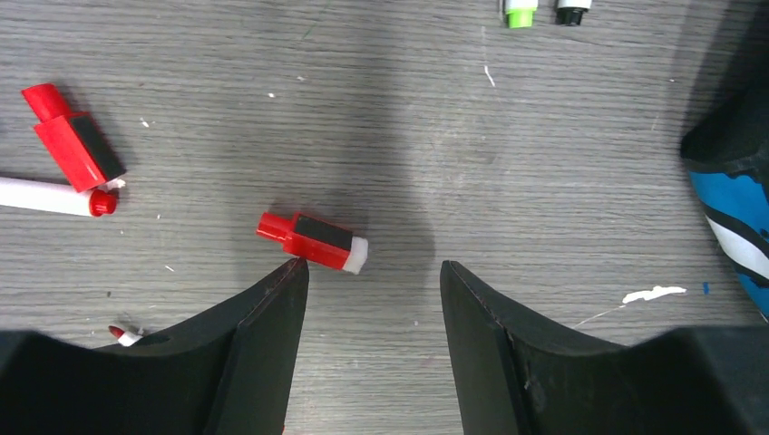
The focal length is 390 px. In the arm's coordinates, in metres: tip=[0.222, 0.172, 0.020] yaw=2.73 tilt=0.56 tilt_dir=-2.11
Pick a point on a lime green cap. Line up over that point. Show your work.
Lime green cap: pixel (516, 23)
Where the gripper would land: (369, 257)
Gap right in the picture ≈ 0.049 m
Gap up in the picture ≈ 0.087 m
Picture right, in the arm's axes = (cos(yaw), sin(yaw)) = (cos(2.73), sin(2.73)) = (-0.916, 0.400)
Picture up, in the arm's axes = (-sin(yaw), cos(yaw)) = (-0.400, -0.916)
Move = gap right × picture right + gap up × picture up = 0.049 × (-0.916, 0.400) + 0.087 × (-0.400, -0.916) = (-0.080, -0.060) m
Goal = tip + move = (0.222, 0.172) + (-0.080, -0.060) = (0.142, 0.112) m
Distance to move = √((-0.080)² + (-0.060)²) = 0.100 m
Already lined up (within 0.02 m)? 0.100 ≥ 0.02, so no
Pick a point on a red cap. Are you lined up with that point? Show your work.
Red cap: pixel (102, 203)
Where the gripper would land: (369, 257)
Gap right in the picture ≈ -0.093 m
Gap up in the picture ≈ 0.029 m
Picture right, in the arm's axes = (cos(yaw), sin(yaw)) = (cos(2.73), sin(2.73)) = (-0.916, 0.400)
Picture up, in the arm's axes = (-sin(yaw), cos(yaw)) = (-0.400, -0.916)
Move = gap right × picture right + gap up × picture up = -0.093 × (-0.916, 0.400) + 0.029 × (-0.400, -0.916) = (0.074, -0.064) m
Goal = tip + move = (0.222, 0.172) + (0.074, -0.064) = (0.296, 0.108) m
Distance to move = √(0.074² + (-0.064)²) = 0.098 m
Lined up (within 0.02 m)? 0.098 ≥ 0.02, so no
